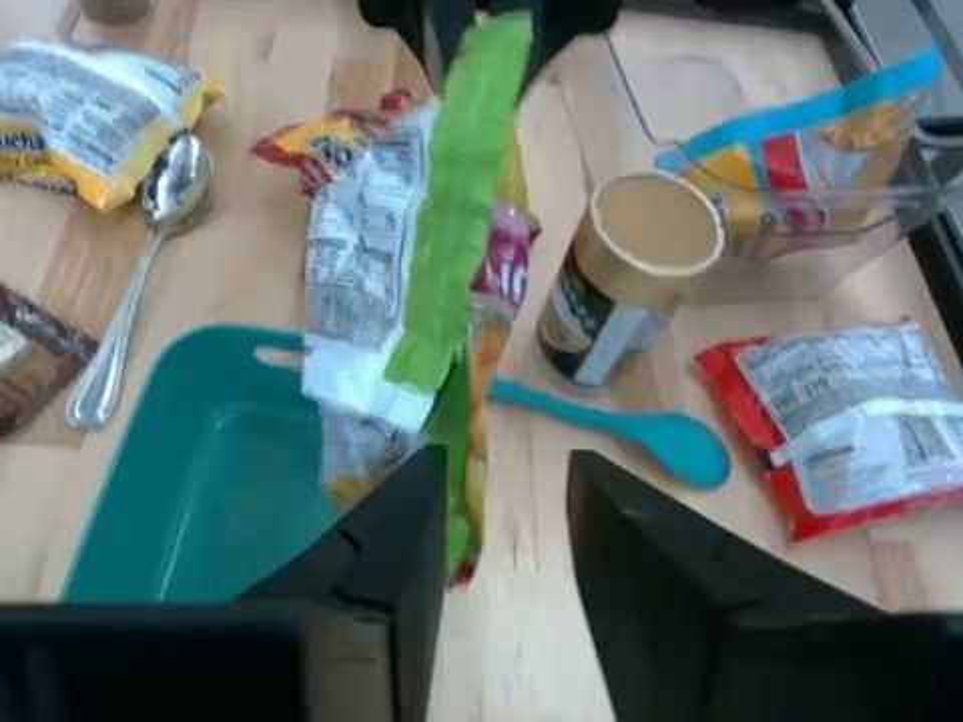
[request] Do you know how far the fingertips are from the jar seen at (624, 275)?
(A) 30cm (B) 18cm (C) 50cm
[reply] (B)
[request] Report fingertip-to-blue spoon seen at (620, 426) range.
(A) 24cm (B) 52cm
[reply] (A)
